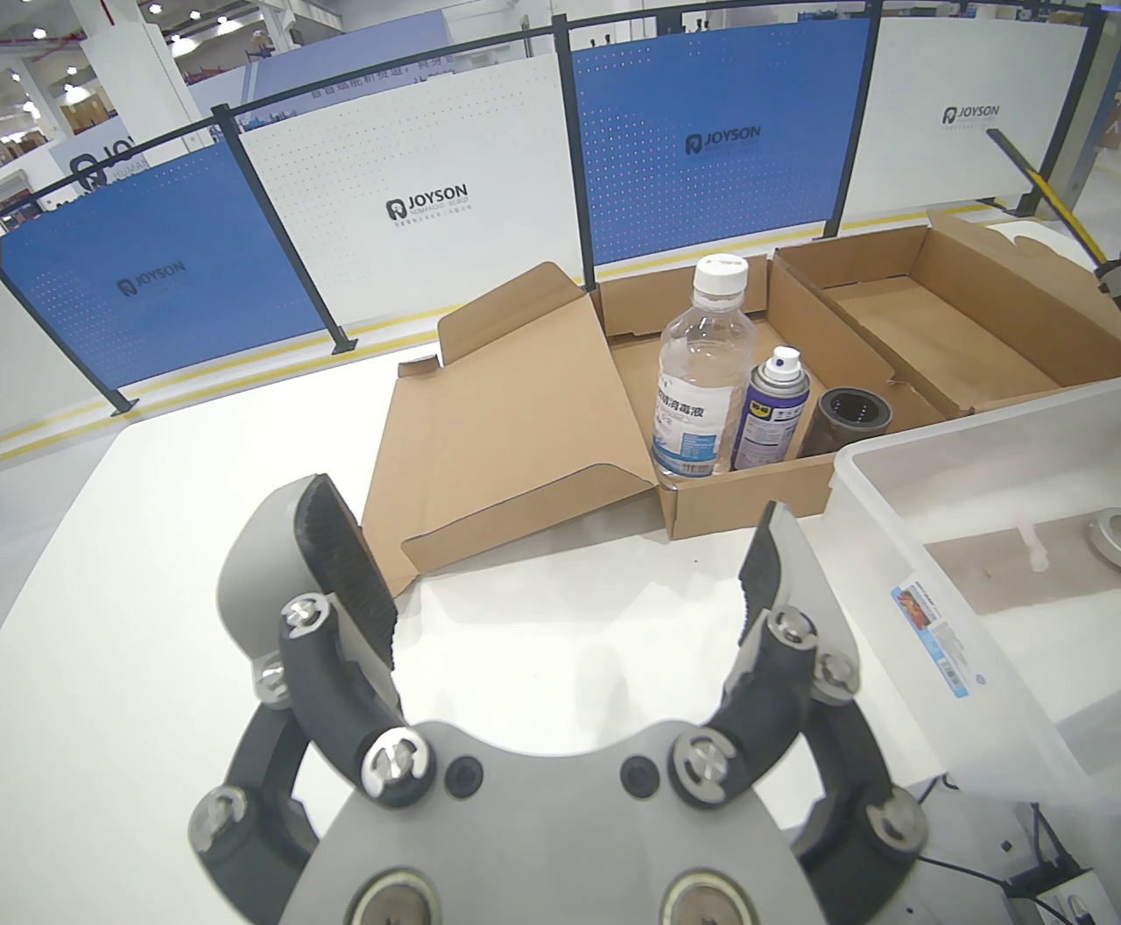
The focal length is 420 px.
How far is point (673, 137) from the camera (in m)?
1.957
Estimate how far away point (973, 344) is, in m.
0.432
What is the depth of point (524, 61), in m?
1.699
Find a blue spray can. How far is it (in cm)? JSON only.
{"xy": [769, 409], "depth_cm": 30.6}
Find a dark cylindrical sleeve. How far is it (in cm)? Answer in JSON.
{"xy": [844, 420], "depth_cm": 29.7}
